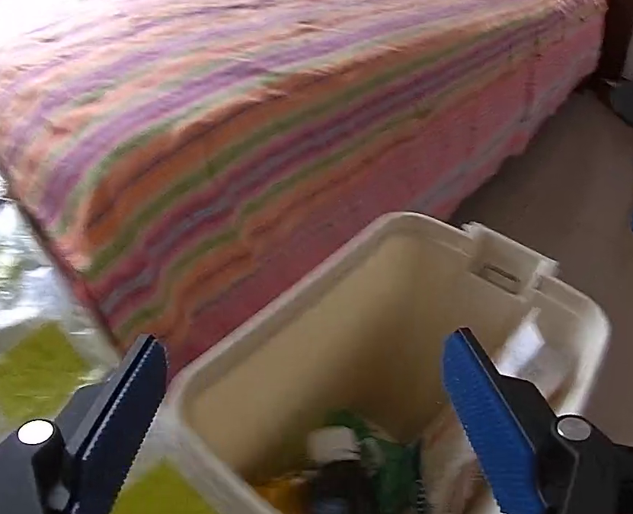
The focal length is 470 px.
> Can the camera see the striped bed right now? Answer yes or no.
Yes.
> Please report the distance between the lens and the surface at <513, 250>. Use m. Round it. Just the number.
0.28
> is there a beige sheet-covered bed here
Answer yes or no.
No.
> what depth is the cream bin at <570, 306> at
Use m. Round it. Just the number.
0.25
